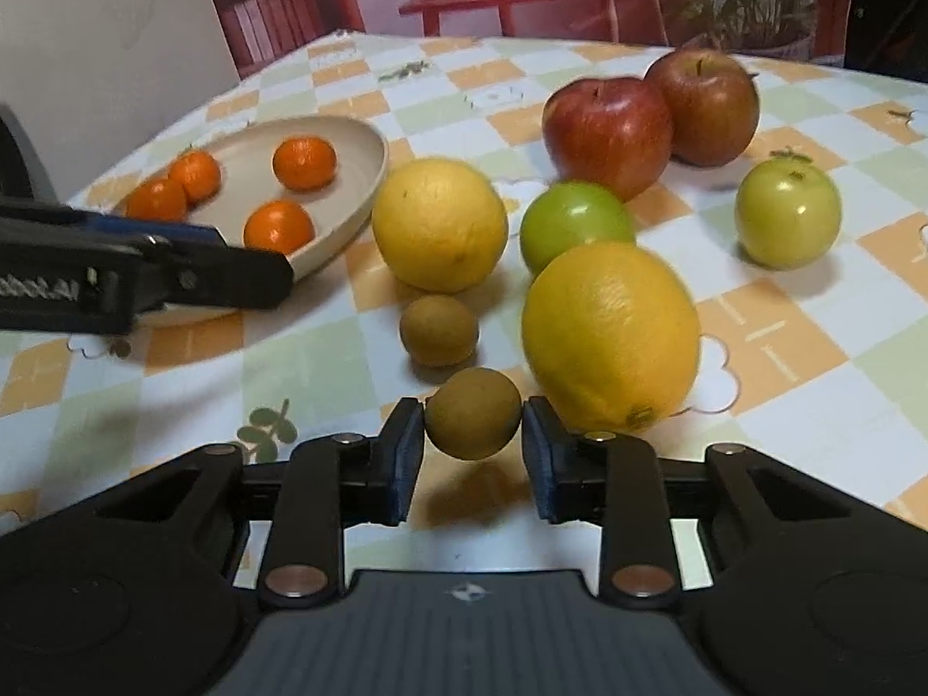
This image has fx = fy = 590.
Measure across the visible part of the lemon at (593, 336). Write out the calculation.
Real span ≈ 5.3 cm
Edge pixels: (522, 336), (699, 336)
Span in pixels = 699 − 522 = 177 px
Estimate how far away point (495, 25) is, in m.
0.91
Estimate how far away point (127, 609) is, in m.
0.04
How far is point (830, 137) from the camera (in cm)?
30.4
